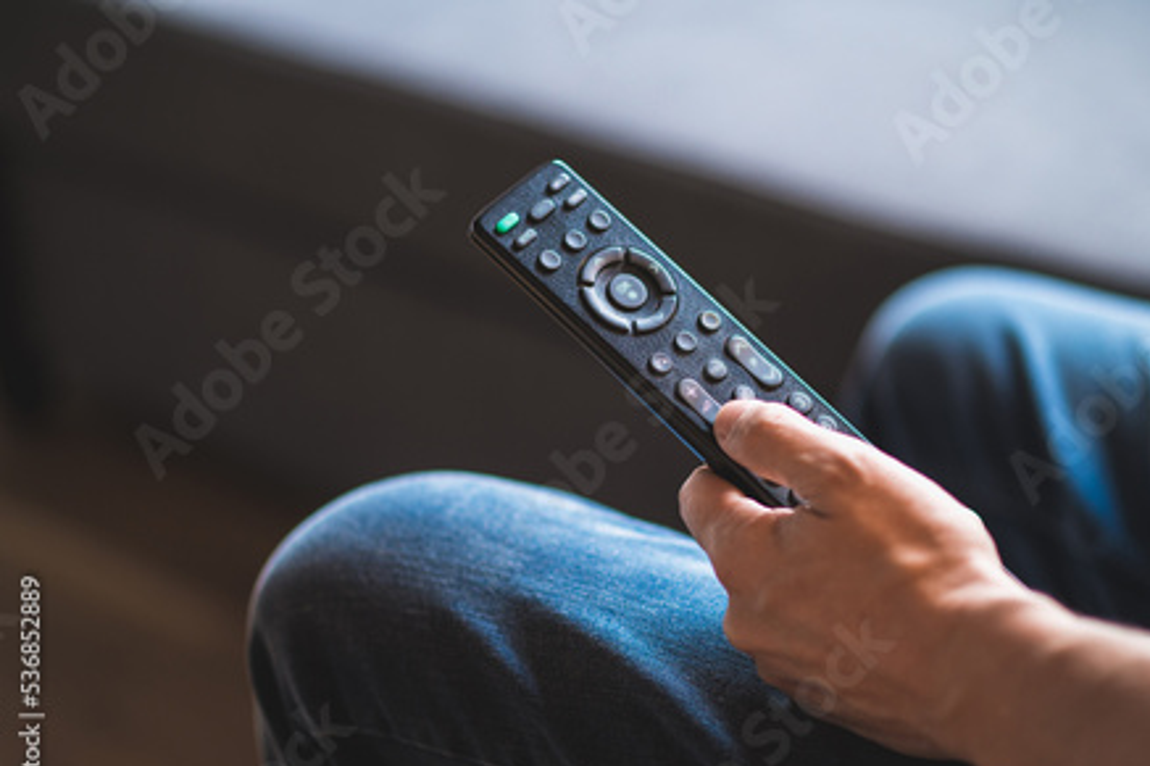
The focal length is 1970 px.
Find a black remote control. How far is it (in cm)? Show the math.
Pixel: (640, 314)
Edges: (506, 193), (793, 498)
Size in pixels = √((793 − 506)² + (498 − 193)²) = 419 px
Physical size ≈ 14.5 cm
Distance from the camera = focal length × physical size ÷ size in pixels = 1970 × 14.5 ÷ 419 = 68.2 cm
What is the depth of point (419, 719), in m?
0.63
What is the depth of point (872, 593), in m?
0.58
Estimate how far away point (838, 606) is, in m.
0.59
